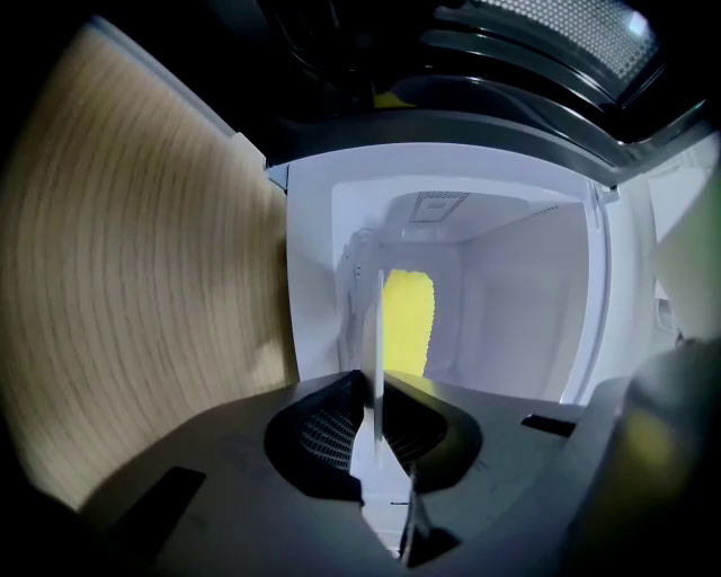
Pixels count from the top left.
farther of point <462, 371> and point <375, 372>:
point <462, 371>
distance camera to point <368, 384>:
97 millimeters
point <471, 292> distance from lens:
277 millimeters
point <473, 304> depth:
271 millimeters
